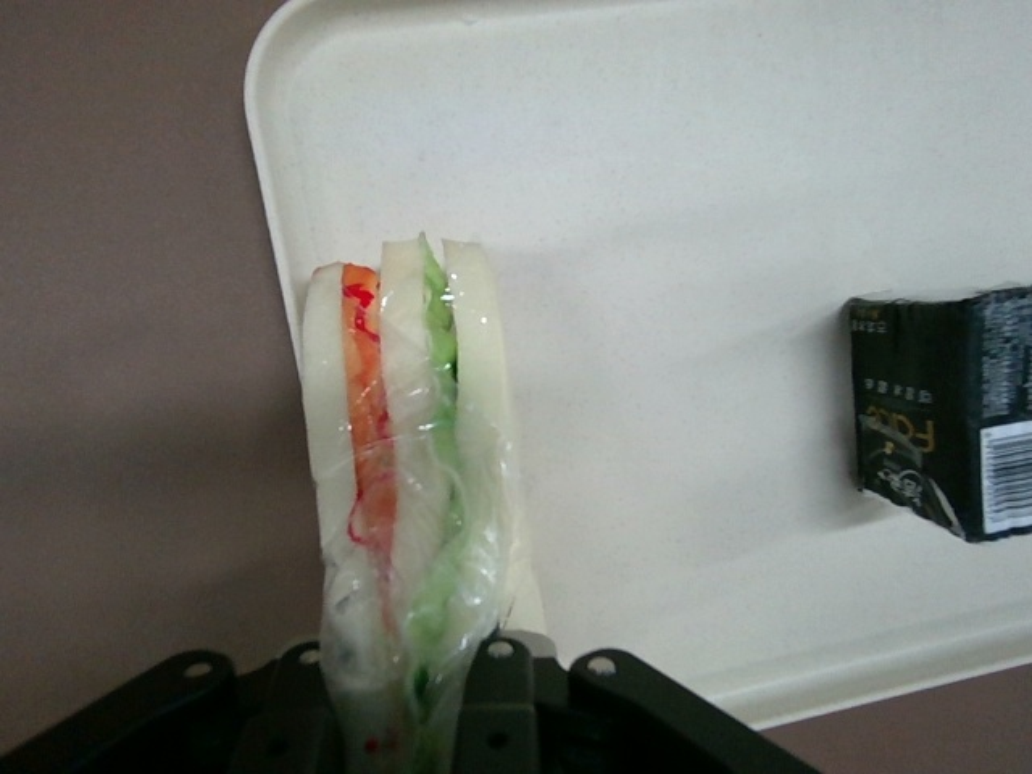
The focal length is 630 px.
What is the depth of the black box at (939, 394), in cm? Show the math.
Actual size ~ 6.8 cm
Edges: (939, 300), (939, 524)
Apparent size = 524 - 300 = 224 px
Distance = focal length * actual size / apparent size = 630 * 6.8 / 224 = 19.1 cm
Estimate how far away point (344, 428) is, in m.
0.141
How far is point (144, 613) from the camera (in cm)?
20.8
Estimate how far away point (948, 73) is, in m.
0.219
